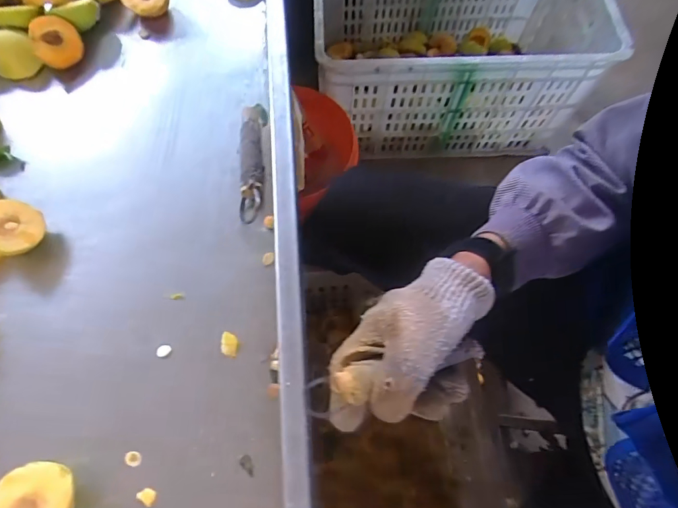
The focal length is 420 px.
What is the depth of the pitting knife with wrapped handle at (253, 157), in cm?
47.4
